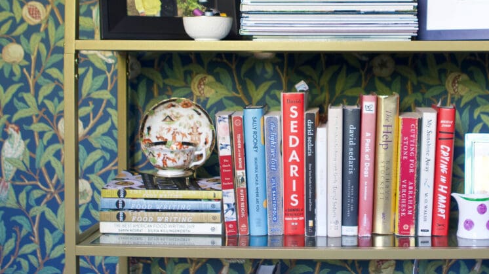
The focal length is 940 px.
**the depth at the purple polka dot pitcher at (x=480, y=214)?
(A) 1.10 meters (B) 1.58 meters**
B

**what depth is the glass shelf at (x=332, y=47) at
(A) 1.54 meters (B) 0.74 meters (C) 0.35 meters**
A

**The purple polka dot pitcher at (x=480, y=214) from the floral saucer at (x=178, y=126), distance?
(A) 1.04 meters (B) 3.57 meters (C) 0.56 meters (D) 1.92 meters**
C

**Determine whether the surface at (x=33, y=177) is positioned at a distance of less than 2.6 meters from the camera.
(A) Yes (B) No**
A

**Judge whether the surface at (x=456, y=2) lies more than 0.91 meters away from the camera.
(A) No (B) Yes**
B

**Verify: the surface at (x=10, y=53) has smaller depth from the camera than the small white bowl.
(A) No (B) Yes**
A

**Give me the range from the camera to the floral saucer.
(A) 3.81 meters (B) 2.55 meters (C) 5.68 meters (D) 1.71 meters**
D

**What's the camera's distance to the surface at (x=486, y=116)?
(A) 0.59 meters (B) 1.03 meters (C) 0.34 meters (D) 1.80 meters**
D

